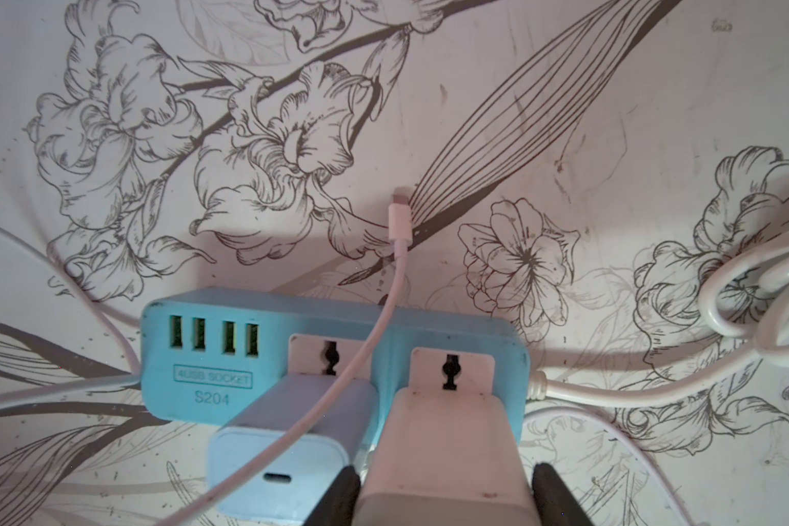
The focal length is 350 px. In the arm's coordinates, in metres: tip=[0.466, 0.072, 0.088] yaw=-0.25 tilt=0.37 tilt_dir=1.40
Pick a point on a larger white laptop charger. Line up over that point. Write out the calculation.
Larger white laptop charger: at (445, 522)
Where the gripper would land: (448, 487)
Gap right in the picture: about 0.000 m
Gap up in the picture: about 0.004 m
Picture right, in the arm's axes = (cos(yaw), sin(yaw)) = (cos(-0.25), sin(-0.25)) = (0.969, -0.247)
Picture up, in the arm's axes = (-sin(yaw), cos(yaw)) = (0.247, 0.969)
Move = gap right * picture right + gap up * picture up = 0.000 * (0.969, -0.247) + 0.004 * (0.247, 0.969) = (0.001, 0.004) m
Target = tip + move = (0.466, 0.072) + (0.001, 0.004) = (0.467, 0.076) m
Length of the move = sqrt(0.001^2 + 0.004^2) = 0.004 m
Lined up already (within 0.02 m)? 0.004 < 0.02, so yes
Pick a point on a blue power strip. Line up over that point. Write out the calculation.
Blue power strip: at (216, 335)
Where the gripper would land: (448, 487)
Gap right in the picture: about -0.095 m
Gap up in the picture: about 0.029 m
Picture right, in the arm's axes = (cos(yaw), sin(yaw)) = (cos(-0.25), sin(-0.25)) = (0.969, -0.247)
Picture up, in the arm's axes = (-sin(yaw), cos(yaw)) = (0.247, 0.969)
Move = gap right * picture right + gap up * picture up = -0.095 * (0.969, -0.247) + 0.029 * (0.247, 0.969) = (-0.085, 0.052) m
Target = tip + move = (0.466, 0.072) + (-0.085, 0.052) = (0.381, 0.124) m
Length of the move = sqrt((-0.085)^2 + 0.052^2) = 0.100 m
Lined up already (within 0.02 m)? 0.100 >= 0.02, so no
